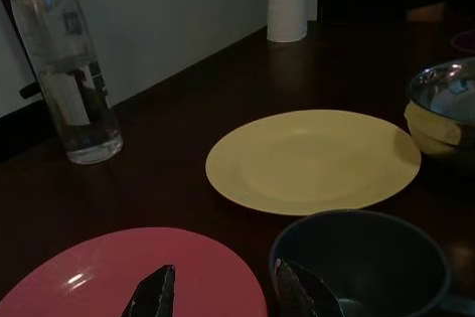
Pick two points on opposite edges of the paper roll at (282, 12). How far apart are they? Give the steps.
Physical span ~ 7.1 cm
Opposite edges: (268, 12), (307, 12)
Span in the image = 307 - 268 = 39 px
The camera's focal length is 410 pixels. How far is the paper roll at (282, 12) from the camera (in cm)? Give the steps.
Distance from the camera = focal length * physical span / span in the image = 410 * 7.1 / 39 = 74.6 cm
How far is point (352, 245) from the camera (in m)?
0.259
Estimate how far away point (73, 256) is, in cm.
33.5
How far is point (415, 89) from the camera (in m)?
0.374
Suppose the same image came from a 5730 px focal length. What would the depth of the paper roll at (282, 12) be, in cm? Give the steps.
Distance from the camera = focal length * physical span / span in the image = 5730 * 7.1 / 39 = 1043.2 cm
